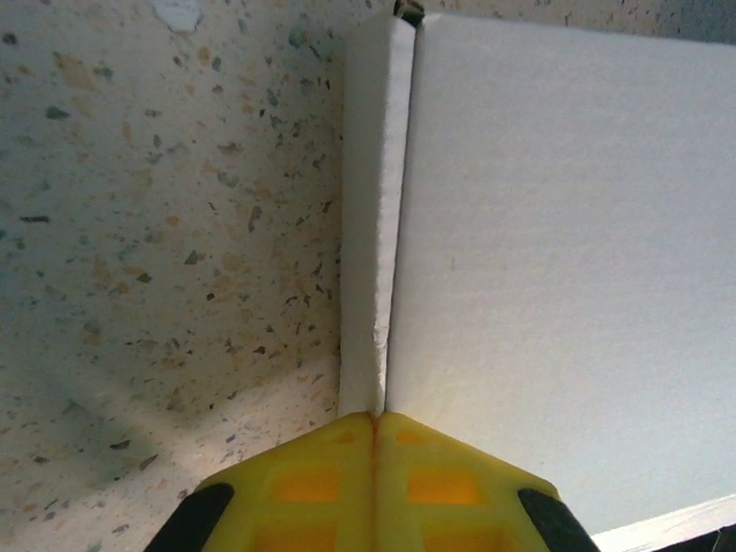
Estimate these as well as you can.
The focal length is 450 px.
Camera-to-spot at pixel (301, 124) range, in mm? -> In camera coordinates, the spot at pixel (301, 124) has a depth of 87 mm.
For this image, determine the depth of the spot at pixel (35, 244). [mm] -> Looking through the camera, the spot at pixel (35, 244) is about 64 mm away.
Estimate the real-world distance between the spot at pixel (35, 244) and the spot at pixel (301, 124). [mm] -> The Euclidean distance from the spot at pixel (35, 244) to the spot at pixel (301, 124) measures 49 mm.
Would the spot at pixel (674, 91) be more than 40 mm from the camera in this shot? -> Yes.
